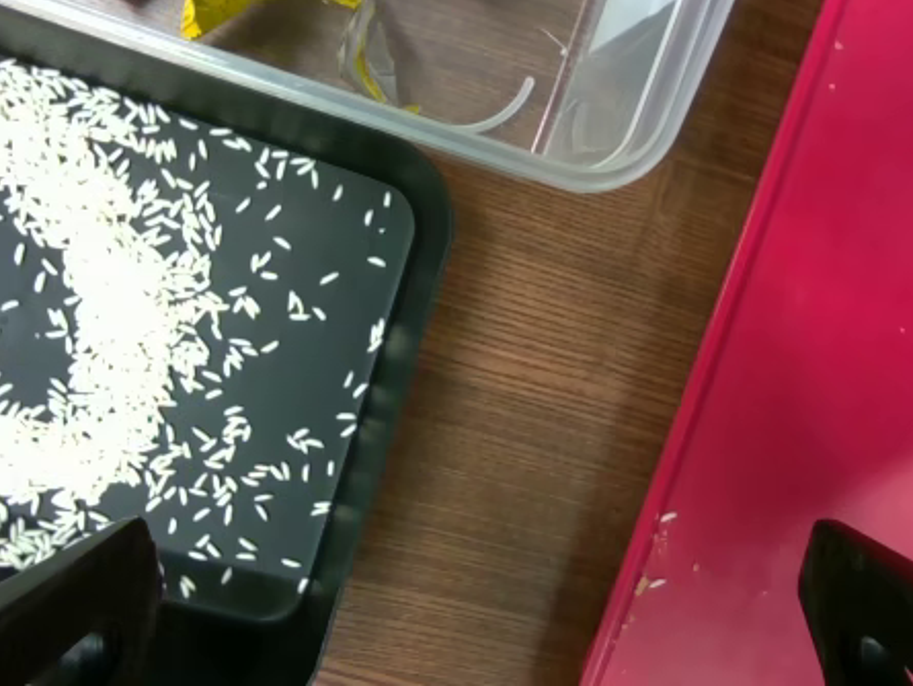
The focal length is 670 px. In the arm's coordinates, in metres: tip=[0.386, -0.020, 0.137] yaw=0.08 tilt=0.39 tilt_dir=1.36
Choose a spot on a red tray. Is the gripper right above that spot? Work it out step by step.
Red tray: pixel (901, 409)
Spot straight below the gripper: (435, 378)
Gap right in the image ≈ 0.184 m
Gap up in the image ≈ -0.015 m
Image right, in the arm's axes = (cos(yaw), sin(yaw)) = (cos(0.08), sin(0.08)) = (0.997, 0.080)
Image up, in the arm's axes = (-sin(yaw), cos(yaw)) = (-0.080, 0.997)
Move = gap right × image right + gap up × image up = 0.184 × (0.997, 0.080) + (-0.015) × (-0.080, 0.997) = (0.185, 0.000) m
Goal = tip + move = (0.386, -0.020) + (0.185, 0.000) = (0.571, -0.020) m
Distance to move = √(0.185² + 0.000²) = 0.185 m
Lined up (within 0.02 m)? 0.185 ≥ 0.02, so no
